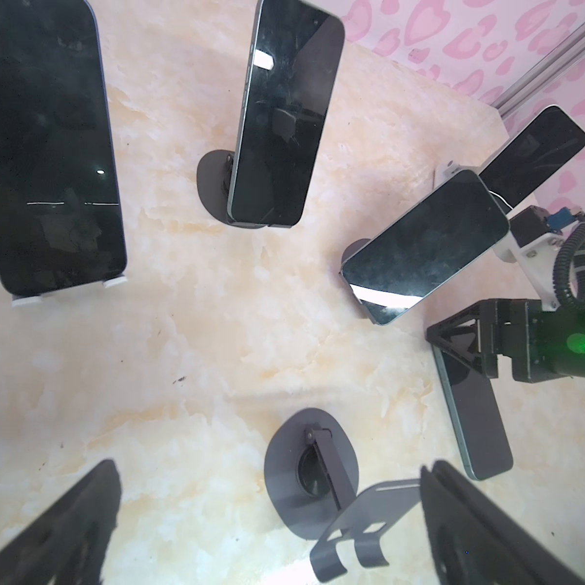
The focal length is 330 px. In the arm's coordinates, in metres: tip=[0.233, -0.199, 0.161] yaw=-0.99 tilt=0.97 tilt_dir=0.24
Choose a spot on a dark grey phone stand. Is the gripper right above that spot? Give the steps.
Dark grey phone stand: pixel (310, 464)
Going straight down, the gripper lands at: (167, 465)
Gap right in the image ≈ 0.108 m
Gap up in the image ≈ -0.001 m
Image right, in the arm's axes = (cos(yaw), sin(yaw)) = (cos(-0.99), sin(-0.99)) = (0.549, -0.836)
Image up, in the arm's axes = (-sin(yaw), cos(yaw)) = (0.836, 0.549)
Move = gap right · image right + gap up · image up = 0.108 · (0.549, -0.836) + (-0.001) · (0.836, 0.549) = (0.058, -0.091) m
Target = tip + move = (0.233, -0.199) + (0.058, -0.091) = (0.291, -0.290) m
Length of the move = √(0.058² + (-0.091)²) = 0.108 m
Lined up (within 0.02 m)? 0.108 ≥ 0.02, so no
